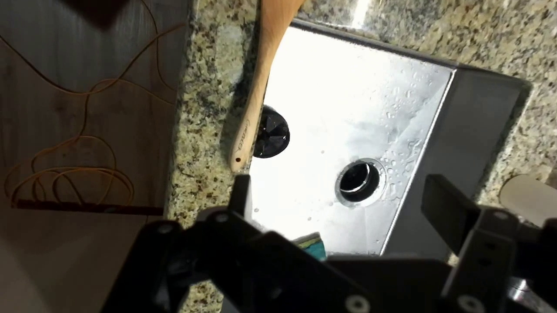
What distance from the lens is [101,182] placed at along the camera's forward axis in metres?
1.205

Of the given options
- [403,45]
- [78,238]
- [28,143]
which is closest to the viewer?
[403,45]

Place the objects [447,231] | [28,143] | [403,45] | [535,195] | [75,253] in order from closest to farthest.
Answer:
1. [447,231]
2. [403,45]
3. [535,195]
4. [75,253]
5. [28,143]

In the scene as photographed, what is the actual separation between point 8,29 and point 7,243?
639 mm

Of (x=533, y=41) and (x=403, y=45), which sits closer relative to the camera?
(x=403, y=45)

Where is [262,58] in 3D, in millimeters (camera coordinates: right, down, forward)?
(-19, -104, 337)

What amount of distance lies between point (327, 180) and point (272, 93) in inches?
8.25

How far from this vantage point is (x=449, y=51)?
408mm

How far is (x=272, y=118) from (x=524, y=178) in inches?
16.68

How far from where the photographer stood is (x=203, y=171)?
15.17 inches

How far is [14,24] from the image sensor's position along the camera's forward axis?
962 mm

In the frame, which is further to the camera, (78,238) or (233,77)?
(78,238)

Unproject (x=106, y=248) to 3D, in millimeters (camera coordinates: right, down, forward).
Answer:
(-546, 285, 1002)

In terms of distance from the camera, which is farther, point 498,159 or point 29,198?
point 29,198

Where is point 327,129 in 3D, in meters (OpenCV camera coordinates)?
(0.087, -0.050, 0.586)

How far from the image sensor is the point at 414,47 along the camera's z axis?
393 mm

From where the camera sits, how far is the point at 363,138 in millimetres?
612

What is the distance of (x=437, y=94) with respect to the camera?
61.3cm

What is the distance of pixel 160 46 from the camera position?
42.43 inches

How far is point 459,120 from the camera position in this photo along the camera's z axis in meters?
0.585

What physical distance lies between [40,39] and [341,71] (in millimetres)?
982

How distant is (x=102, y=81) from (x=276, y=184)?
0.818m

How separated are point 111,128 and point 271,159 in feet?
2.691
